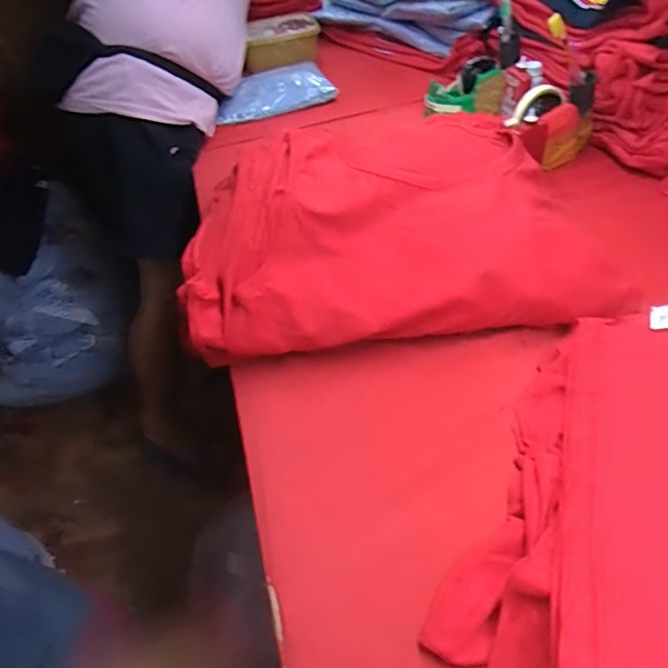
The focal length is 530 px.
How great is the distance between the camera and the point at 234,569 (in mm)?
1135

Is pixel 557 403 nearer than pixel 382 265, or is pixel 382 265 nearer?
pixel 557 403

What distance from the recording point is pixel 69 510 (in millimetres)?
1419

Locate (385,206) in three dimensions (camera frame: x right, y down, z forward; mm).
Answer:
(62, -155, 638)

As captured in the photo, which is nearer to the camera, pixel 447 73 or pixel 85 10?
pixel 85 10

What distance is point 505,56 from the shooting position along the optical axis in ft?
3.199

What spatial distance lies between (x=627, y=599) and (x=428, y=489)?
0.643 feet

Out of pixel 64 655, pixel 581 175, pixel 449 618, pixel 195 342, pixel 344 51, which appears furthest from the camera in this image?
pixel 344 51

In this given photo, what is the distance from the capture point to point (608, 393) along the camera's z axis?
50.6cm

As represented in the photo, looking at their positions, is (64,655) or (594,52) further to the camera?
(594,52)

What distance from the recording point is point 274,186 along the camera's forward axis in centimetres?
64.5

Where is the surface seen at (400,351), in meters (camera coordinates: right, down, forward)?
(0.077, 0.020, 0.609)

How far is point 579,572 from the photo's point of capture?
37.5cm

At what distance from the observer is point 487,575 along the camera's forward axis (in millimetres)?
436

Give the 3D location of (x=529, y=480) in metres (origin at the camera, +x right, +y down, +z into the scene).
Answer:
(0.177, 0.133, 0.477)

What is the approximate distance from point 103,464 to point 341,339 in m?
1.158

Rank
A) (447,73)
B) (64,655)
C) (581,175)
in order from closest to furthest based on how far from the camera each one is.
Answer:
(64,655)
(581,175)
(447,73)

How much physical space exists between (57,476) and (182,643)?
669mm

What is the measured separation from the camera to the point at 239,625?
1079 mm

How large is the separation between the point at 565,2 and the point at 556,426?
0.881 metres

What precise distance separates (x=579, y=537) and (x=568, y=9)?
0.976 m

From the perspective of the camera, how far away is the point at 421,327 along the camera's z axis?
0.607m

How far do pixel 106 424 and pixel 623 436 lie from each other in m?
1.440
